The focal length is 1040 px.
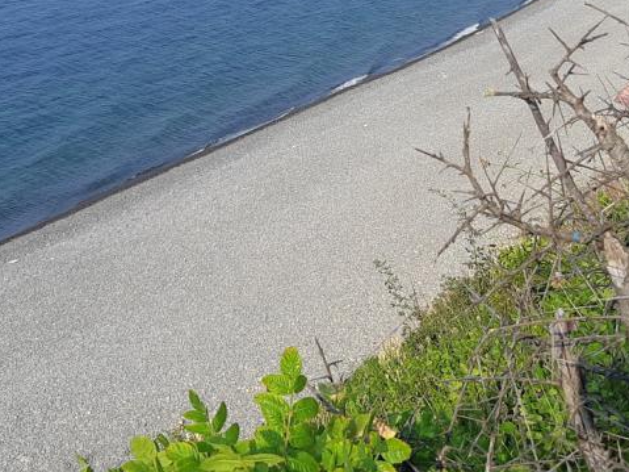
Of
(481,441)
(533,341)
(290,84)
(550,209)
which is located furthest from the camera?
(290,84)

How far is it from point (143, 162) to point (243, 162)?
9.72 ft

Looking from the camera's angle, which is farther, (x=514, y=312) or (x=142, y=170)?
(x=142, y=170)

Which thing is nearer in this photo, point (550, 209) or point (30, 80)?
point (550, 209)

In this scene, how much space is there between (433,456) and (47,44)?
31.5m

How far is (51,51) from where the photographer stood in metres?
32.2

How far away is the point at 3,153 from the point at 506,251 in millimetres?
18027

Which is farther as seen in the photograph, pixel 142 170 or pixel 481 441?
pixel 142 170

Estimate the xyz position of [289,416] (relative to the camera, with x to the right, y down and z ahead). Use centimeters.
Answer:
(-7, 52, 312)

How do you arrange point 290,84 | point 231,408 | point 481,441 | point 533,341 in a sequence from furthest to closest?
1. point 290,84
2. point 231,408
3. point 481,441
4. point 533,341

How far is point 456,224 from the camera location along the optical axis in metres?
18.4

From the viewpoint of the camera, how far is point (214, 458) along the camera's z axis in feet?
9.10

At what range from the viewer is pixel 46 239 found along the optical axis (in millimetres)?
20660

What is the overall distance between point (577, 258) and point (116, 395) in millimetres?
12564

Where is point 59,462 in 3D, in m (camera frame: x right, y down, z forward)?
(-3.22, 2.84, 13.75)

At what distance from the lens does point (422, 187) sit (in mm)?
20390

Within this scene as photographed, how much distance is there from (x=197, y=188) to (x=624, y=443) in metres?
18.4

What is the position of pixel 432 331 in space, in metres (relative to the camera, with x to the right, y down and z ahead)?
(1.21, 0.96, 10.70)

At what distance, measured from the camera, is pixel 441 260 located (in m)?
16.8

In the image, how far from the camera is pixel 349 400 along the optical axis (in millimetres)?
6250

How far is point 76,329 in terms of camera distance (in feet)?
55.4

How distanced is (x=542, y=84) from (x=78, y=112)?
39.6 feet

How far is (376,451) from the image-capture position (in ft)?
10.1
